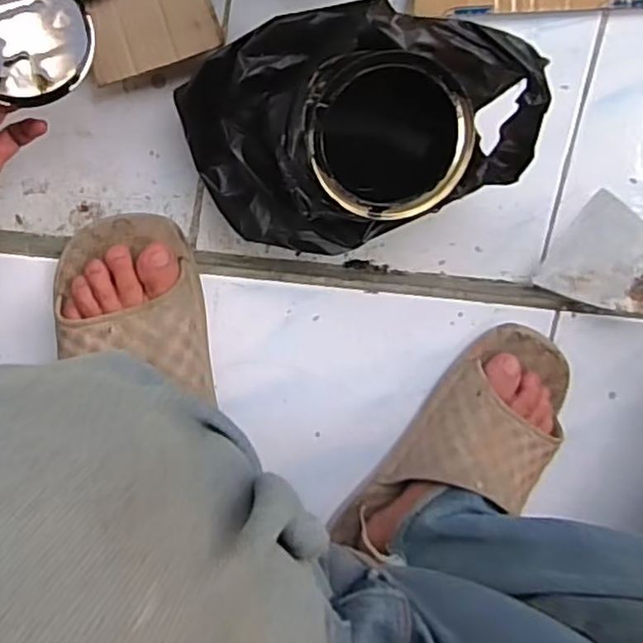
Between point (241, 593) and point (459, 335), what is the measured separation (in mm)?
439

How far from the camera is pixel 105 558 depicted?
0.428ft

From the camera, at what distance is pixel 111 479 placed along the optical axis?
5.55 inches

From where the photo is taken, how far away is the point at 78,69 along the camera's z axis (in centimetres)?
37.0

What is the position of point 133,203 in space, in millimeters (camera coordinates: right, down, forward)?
(-149, -94, 494)

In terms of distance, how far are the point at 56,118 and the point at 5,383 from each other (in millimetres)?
354

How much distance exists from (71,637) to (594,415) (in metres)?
0.580

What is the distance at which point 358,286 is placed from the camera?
21.11 inches

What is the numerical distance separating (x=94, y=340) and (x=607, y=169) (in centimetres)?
44.4

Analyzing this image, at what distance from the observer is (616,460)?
65.8cm

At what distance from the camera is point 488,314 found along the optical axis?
22.30 inches

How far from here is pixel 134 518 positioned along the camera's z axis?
0.137 m

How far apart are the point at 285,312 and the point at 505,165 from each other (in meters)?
0.198

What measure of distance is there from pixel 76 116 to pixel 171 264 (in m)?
0.134

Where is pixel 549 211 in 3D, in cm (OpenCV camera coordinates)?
(19.0, -10.0, 57.9)

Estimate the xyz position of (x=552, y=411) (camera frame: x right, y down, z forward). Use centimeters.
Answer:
(18.1, 6.3, 59.0)

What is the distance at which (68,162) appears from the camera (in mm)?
468

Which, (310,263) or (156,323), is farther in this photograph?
(310,263)

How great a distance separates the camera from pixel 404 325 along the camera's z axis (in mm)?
555
